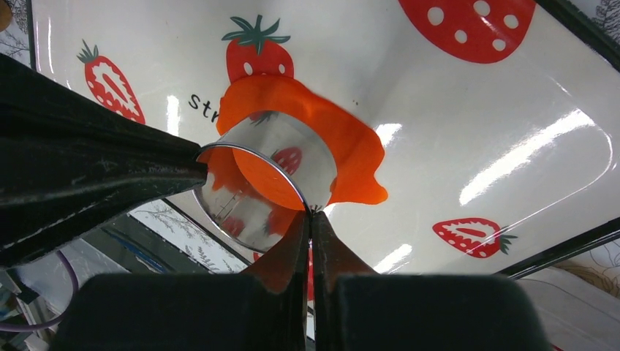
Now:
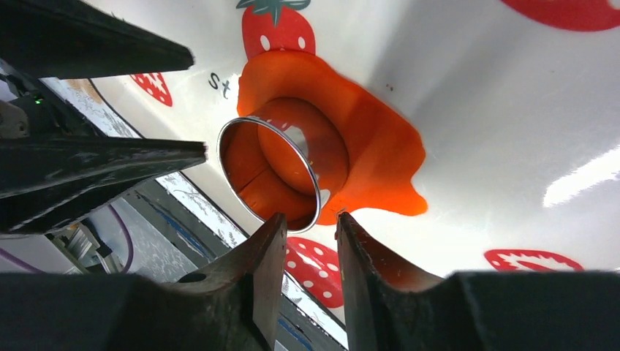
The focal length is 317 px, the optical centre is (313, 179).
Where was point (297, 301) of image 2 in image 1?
hidden
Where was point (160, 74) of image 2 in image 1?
[134, 97]
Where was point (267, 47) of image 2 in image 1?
[249, 72]
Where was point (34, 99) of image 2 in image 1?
out of view
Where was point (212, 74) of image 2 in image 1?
[193, 95]
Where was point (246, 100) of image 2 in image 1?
[226, 118]
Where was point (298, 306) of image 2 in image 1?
hidden
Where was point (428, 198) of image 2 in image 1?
[388, 187]
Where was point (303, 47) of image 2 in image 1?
[282, 72]
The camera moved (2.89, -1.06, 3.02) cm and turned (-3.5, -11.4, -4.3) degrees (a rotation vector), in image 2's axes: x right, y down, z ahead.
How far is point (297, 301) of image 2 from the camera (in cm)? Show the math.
Match in image 1: hidden, so can't triangulate
Depth ≈ 32.0 cm
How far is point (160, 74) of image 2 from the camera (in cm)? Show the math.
Match in image 1: (134, 97)
Lens distortion: small
Without the rotation = (134, 97) rotated by (3.5, 11.4, 4.3) degrees = (214, 74)
Parallax in x = 214 - 160 = 54 px
Pixels from centre = 214 - 313 = -99 px
Depth = (focal length × move right - pixels from centre × move ahead) / parallax = (317 × 2.89 - (-99) × 3.02) / 54 = (916.13 - (-298.98)) / 54 = 1215.11 / 54 = 22.5 cm
